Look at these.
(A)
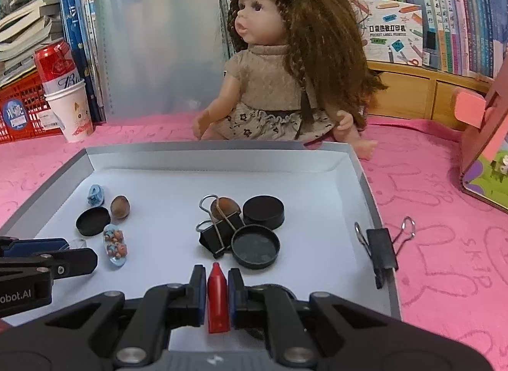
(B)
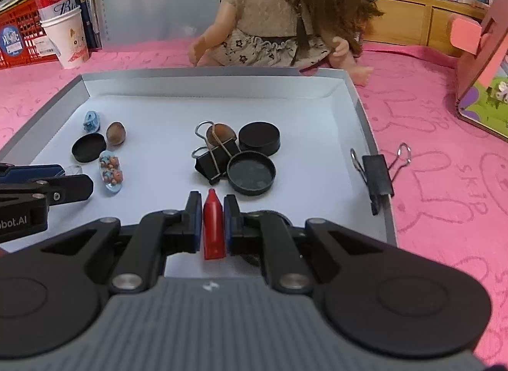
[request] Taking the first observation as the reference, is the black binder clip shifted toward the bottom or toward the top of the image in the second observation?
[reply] toward the top
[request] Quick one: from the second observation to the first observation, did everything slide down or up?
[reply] down
